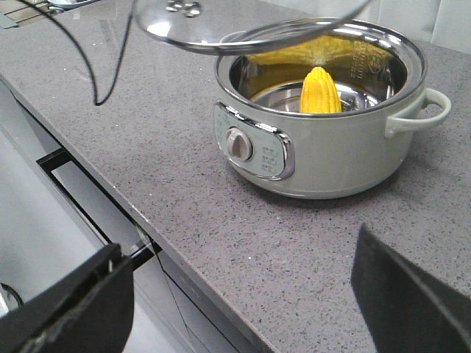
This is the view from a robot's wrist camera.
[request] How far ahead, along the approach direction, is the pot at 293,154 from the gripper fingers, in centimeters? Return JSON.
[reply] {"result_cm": 25.3}
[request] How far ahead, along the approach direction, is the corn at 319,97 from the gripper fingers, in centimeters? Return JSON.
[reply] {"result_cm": 34.4}
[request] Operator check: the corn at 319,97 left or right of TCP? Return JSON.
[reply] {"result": "right"}
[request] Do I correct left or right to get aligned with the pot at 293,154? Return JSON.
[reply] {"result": "right"}
